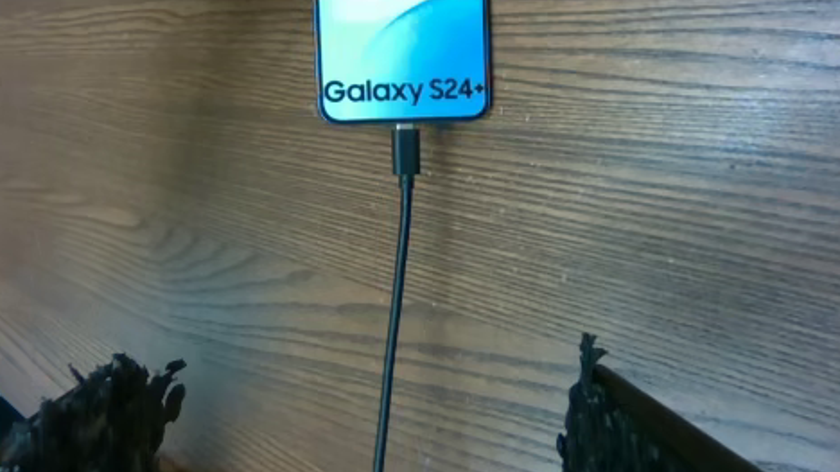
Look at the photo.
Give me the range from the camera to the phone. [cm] About 25.5 cm.
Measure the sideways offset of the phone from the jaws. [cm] Right 1.2 cm.
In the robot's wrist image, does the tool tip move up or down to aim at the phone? Up.
